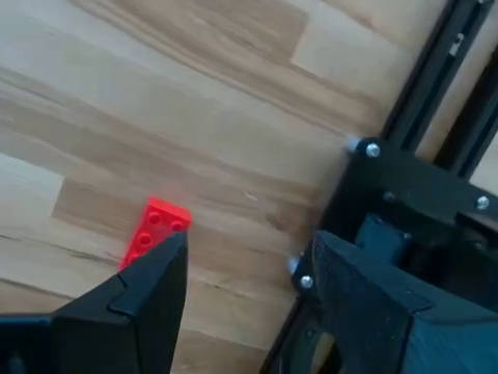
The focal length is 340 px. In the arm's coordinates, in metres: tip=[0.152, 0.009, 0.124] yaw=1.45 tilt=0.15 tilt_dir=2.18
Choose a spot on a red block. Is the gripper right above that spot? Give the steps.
Red block: at (151, 234)
Going straight down, the gripper lands at: (215, 164)
Offset right in the picture ≈ -0.046 m
Offset up in the picture ≈ -0.050 m
Picture right, in the arm's axes = (cos(yaw), sin(yaw)) = (cos(1.45), sin(1.45)) = (0.121, 0.993)
Picture up, in the arm's axes = (-sin(yaw), cos(yaw)) = (-0.993, 0.121)
Move = offset right · picture right + offset up · picture up = -0.046 · (0.121, 0.993) + (-0.050) · (-0.993, 0.121) = (0.044, -0.052) m
Target = tip + move = (0.152, 0.009) + (0.044, -0.052) = (0.196, -0.043) m
Length of the move = √(0.044² + (-0.052)²) = 0.068 m
Lined up (within 0.02 m)? 0.068 ≥ 0.02, so no
